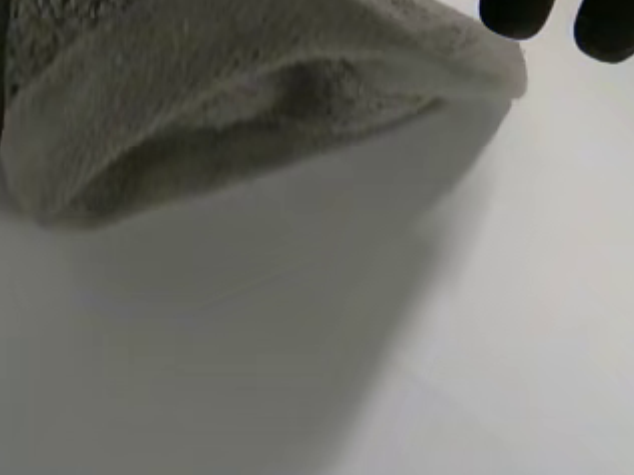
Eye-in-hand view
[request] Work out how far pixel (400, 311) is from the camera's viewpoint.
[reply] Maybe 184 millimeters.
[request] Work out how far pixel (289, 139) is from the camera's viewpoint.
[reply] Maybe 203 millimeters.
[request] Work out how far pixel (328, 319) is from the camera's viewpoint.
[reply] Maybe 170 millimeters.
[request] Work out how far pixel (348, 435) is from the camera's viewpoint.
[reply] Maybe 154 millimeters.
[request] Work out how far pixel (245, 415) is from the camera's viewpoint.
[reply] Maybe 144 millimeters.
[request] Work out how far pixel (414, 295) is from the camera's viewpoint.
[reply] Maybe 191 millimeters.
